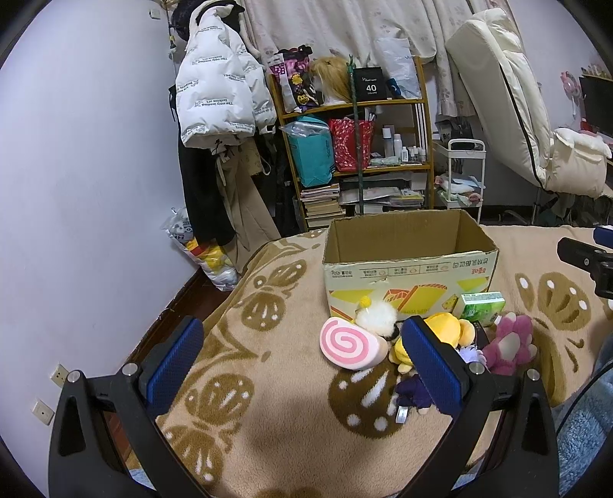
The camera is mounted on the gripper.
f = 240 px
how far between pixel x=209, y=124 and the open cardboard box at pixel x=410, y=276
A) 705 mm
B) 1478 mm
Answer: A
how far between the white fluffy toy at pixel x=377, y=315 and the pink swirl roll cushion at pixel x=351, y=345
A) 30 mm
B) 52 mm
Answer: B
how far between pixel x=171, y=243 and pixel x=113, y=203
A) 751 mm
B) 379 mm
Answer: B
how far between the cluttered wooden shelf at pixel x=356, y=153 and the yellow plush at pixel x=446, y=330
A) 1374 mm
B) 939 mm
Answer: B
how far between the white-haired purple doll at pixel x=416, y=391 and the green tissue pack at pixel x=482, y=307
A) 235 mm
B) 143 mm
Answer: B
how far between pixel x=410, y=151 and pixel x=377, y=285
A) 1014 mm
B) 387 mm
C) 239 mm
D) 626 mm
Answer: A
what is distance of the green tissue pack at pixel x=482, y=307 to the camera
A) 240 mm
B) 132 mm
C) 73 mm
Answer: A
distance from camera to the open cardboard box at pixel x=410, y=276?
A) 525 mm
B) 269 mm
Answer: B
